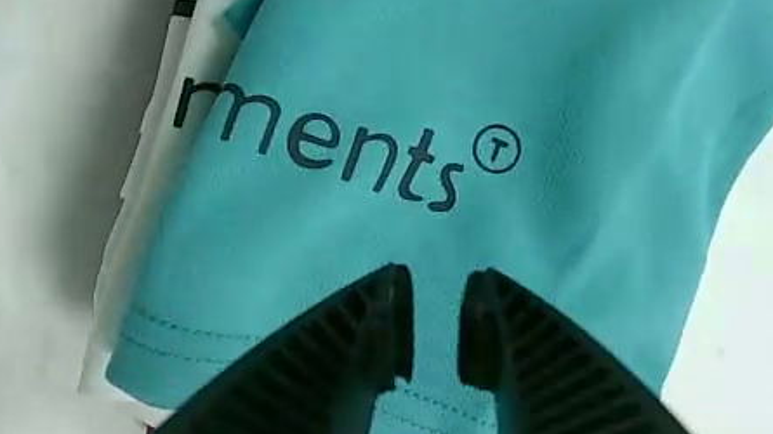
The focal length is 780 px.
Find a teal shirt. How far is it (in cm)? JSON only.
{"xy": [482, 122], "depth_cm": 18.7}
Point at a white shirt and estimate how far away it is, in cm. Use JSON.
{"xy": [186, 132], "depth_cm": 18.7}
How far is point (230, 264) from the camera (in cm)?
17.4
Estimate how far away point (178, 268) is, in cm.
17.2
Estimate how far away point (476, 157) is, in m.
0.19
